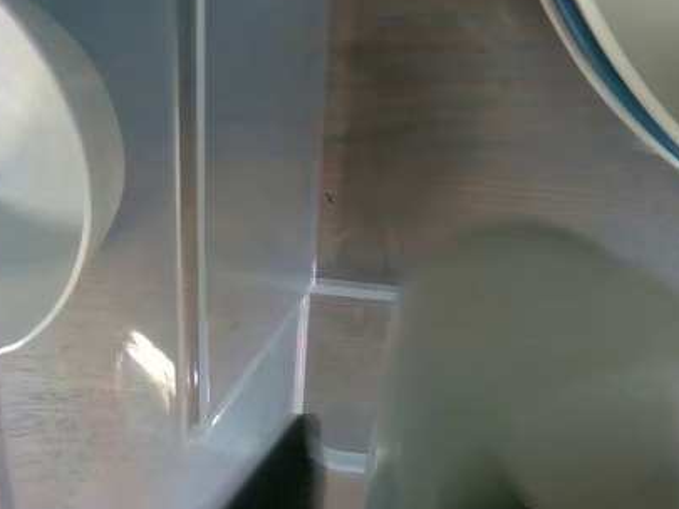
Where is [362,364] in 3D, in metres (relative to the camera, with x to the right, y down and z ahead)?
(0.009, 0.040, 0.200)

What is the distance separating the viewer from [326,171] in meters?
0.178

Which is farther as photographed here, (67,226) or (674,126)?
(67,226)

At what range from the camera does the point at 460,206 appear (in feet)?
0.580

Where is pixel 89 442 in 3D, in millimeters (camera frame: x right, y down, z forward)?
(-100, 76, 226)

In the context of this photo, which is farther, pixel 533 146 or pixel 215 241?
pixel 215 241

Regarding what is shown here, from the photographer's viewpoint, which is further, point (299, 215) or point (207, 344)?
point (207, 344)

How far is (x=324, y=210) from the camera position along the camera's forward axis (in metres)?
0.182

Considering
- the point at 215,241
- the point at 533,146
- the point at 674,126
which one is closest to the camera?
the point at 674,126

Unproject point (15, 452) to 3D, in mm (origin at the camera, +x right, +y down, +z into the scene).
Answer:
(-132, 81, 231)

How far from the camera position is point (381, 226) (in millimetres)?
182

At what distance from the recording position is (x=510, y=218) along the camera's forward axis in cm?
17.5

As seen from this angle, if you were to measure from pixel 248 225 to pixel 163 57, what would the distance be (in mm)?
58

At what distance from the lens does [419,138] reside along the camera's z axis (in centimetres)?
17.1

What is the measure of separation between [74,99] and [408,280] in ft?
0.381

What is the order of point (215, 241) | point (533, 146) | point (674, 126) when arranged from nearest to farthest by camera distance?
1. point (674, 126)
2. point (533, 146)
3. point (215, 241)

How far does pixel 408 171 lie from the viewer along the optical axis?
0.574 ft

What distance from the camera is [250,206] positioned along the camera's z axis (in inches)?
7.28

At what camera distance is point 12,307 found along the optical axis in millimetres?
178

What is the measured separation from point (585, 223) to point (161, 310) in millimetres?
151

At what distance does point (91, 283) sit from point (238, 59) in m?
0.096

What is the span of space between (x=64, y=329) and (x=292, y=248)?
0.305ft

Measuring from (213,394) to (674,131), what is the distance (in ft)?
0.584
